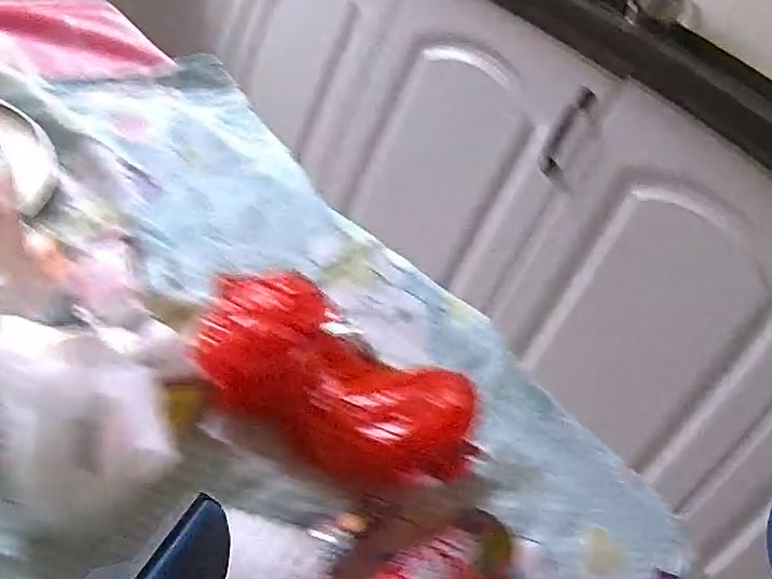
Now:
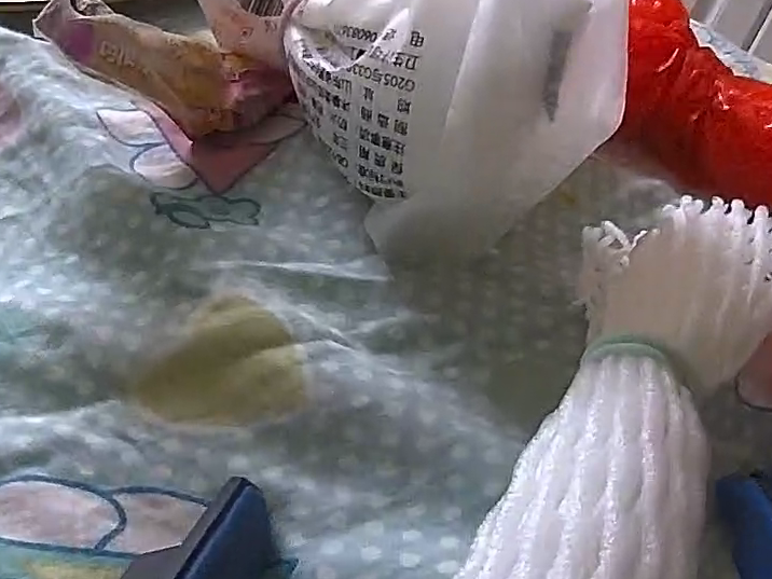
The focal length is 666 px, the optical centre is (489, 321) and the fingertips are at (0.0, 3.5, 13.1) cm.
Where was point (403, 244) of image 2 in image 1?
[33, 534]
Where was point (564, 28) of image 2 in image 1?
[96, 421]
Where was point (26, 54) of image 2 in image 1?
out of view
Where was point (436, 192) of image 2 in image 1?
[36, 512]
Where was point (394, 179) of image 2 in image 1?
[13, 496]
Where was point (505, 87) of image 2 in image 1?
[50, 465]
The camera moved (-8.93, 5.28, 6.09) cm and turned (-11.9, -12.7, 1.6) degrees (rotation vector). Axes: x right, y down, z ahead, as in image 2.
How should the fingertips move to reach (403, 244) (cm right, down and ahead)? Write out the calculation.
Same point in image 1: (33, 534)
Lens distortion: too large to triangulate
Depth ≈ 15.7 cm
Right of the camera = (x - centre x) · depth / focal length = (403 - 489) · 15.7 / 666 = -2.0 cm
Down from the camera = (y - centre y) · depth / focal length = (244 - 321) · 15.7 / 666 = -1.8 cm
From the fingertips = (right, down, depth) - fingertips = (-2.0, -1.8, 15.7) - (0.0, 3.5, 13.1) = (-2.0, -5.3, 2.6) cm
Between the fingers? no
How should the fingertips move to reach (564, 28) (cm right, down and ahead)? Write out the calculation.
Same point in image 1: (96, 421)
Lens distortion: too large to triangulate
Depth ≈ 12.5 cm
Right of the camera ≈ 1.5 cm
Down from the camera ≈ -5.9 cm
From the fingertips = (right, down, depth) - fingertips = (1.5, -5.9, 12.5) - (0.0, 3.5, 13.1) = (1.5, -9.4, -0.6) cm
Between the fingers? no
